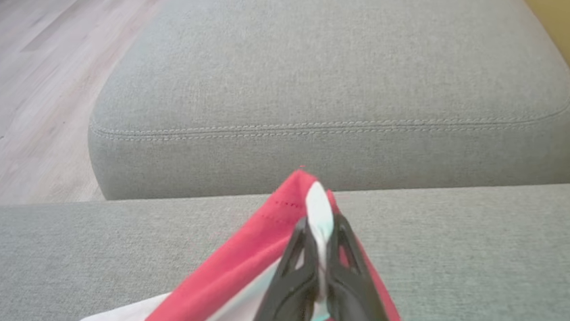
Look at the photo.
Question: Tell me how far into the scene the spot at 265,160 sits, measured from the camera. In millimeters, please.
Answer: 338 mm

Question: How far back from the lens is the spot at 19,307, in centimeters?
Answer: 18.9 cm

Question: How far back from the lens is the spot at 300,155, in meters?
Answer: 0.329 m

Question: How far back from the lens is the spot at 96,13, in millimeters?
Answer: 1594 mm

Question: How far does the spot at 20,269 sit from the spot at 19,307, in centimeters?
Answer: 3.1 cm

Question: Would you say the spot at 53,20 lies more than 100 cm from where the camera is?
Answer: yes

